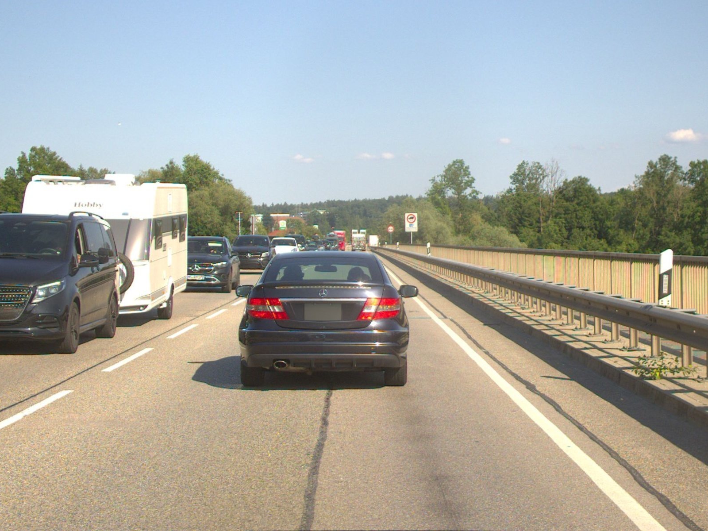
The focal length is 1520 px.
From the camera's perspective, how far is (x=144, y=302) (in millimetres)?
26083

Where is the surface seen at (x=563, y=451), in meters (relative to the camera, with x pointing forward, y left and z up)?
(10.31, -1.42, -1.25)

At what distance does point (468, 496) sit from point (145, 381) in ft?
24.3

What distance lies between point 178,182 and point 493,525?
67.9 ft

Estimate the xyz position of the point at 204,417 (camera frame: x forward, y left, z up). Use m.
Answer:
(12.51, 1.23, -1.24)

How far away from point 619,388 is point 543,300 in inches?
556

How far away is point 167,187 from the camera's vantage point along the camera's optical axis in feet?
87.6

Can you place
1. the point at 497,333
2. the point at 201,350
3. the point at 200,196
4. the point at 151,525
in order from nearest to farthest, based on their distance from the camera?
the point at 151,525 < the point at 201,350 < the point at 497,333 < the point at 200,196

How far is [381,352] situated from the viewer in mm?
14102

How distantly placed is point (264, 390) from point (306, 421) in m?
2.53

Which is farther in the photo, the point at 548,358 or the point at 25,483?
the point at 548,358

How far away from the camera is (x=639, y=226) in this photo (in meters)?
14.6

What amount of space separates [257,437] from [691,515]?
13.4 feet

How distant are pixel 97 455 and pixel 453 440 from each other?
253cm

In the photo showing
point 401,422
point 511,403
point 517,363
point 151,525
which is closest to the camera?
point 151,525

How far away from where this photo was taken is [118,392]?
14.4 m

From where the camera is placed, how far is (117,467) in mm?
9720

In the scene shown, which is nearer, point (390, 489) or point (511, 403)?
point (390, 489)

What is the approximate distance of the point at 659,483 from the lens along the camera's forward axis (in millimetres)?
8869

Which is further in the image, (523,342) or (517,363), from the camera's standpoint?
(523,342)

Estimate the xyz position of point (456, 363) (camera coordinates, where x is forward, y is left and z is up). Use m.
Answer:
(17.42, -1.18, -1.12)

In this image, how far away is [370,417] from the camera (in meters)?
12.4

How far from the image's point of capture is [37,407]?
1319cm
